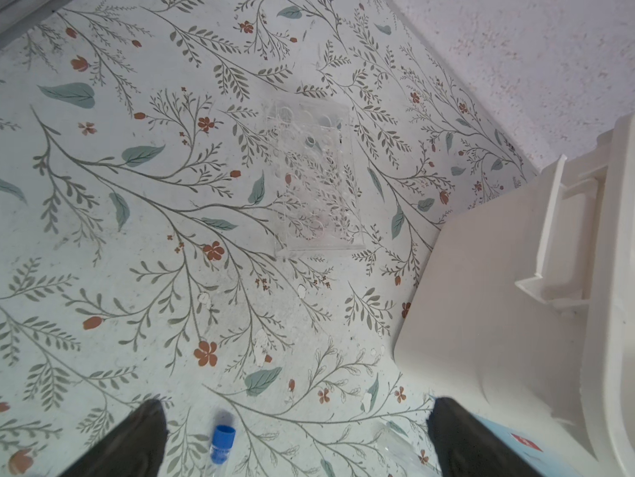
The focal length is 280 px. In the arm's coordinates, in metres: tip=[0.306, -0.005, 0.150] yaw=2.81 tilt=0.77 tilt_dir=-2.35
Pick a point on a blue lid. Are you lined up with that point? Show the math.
Blue lid: pixel (223, 433)
Going straight down, the gripper lands at: (227, 359)
Gap right in the picture ≈ -0.003 m
Gap up in the picture ≈ -0.047 m
Picture right, in the arm's axes = (cos(yaw), sin(yaw)) = (cos(2.81), sin(2.81)) = (-0.946, 0.326)
Picture up, in the arm's axes = (-sin(yaw), cos(yaw)) = (-0.326, -0.946)
Move = gap right × picture right + gap up × picture up = -0.003 × (-0.946, 0.326) + (-0.047) × (-0.326, -0.946) = (0.018, 0.043) m
Target = tip + move = (0.306, -0.005) + (0.018, 0.043) = (0.324, 0.038) m
Distance to move = √(0.018² + 0.043²) = 0.047 m
Lined up (within 0.02 m)? 0.047 ≥ 0.02, so no
